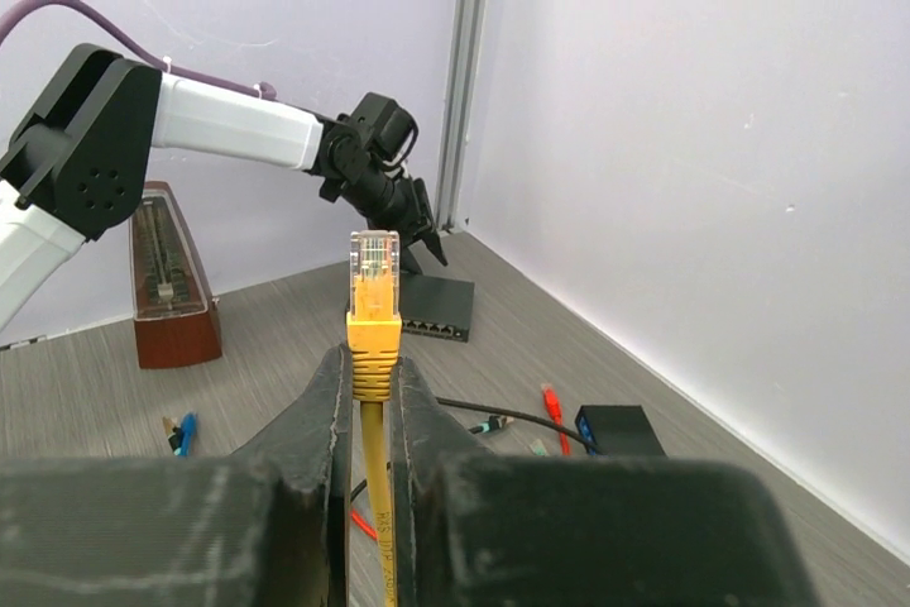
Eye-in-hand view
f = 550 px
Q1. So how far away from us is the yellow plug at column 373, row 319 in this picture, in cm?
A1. The depth is 13.2 cm.

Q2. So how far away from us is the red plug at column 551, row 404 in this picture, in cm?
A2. The depth is 59.6 cm.

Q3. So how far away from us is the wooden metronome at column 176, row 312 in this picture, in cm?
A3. The depth is 60.2 cm.

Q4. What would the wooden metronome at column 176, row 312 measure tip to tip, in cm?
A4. Roughly 20.6 cm.

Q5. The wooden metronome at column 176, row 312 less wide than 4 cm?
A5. no

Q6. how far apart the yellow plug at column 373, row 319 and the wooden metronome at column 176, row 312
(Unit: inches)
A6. Just about 20.6 in.

